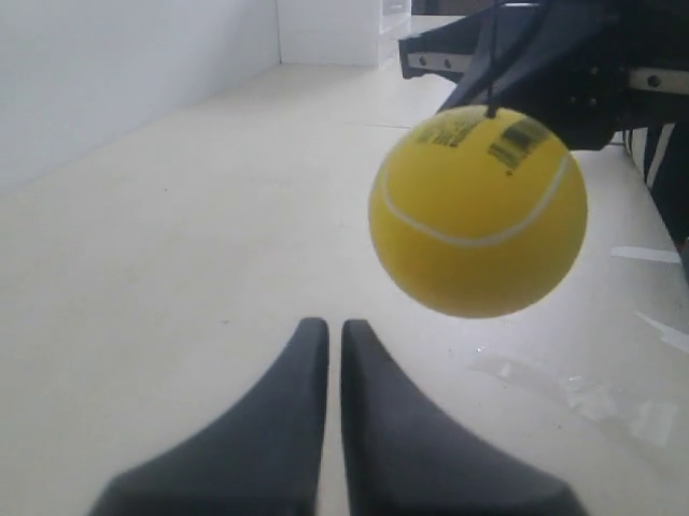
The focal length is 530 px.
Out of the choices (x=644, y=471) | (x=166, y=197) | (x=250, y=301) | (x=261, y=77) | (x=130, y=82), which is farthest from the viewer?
(x=261, y=77)

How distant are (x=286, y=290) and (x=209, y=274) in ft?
0.241

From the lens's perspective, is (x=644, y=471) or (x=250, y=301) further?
(x=250, y=301)

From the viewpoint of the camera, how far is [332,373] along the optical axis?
100mm

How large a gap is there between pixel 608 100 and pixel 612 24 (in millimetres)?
27

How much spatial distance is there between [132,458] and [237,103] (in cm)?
71.7

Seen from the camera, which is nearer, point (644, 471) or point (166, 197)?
point (644, 471)

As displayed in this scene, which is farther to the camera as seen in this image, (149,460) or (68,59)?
(68,59)

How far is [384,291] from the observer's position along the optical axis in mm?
428

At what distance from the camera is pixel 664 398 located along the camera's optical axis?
0.327 meters

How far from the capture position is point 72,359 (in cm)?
37.0

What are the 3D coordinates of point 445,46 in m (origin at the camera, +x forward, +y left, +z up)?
(0.225, -0.043, 0.079)

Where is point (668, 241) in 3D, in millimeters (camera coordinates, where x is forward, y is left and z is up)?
(491, -298, -7)

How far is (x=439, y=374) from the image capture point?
13.69 inches

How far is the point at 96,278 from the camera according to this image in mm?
455

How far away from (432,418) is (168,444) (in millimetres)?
276

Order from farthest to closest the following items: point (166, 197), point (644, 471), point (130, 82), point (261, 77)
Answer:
point (261, 77) > point (130, 82) > point (166, 197) > point (644, 471)

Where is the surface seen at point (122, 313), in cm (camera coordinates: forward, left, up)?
(41.3, 17.0, -6.1)

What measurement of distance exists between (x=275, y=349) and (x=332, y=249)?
0.455 ft

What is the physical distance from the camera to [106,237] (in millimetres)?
518

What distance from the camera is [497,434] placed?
1.002ft

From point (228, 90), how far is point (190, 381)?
76.1 centimetres

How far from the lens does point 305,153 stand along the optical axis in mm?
704
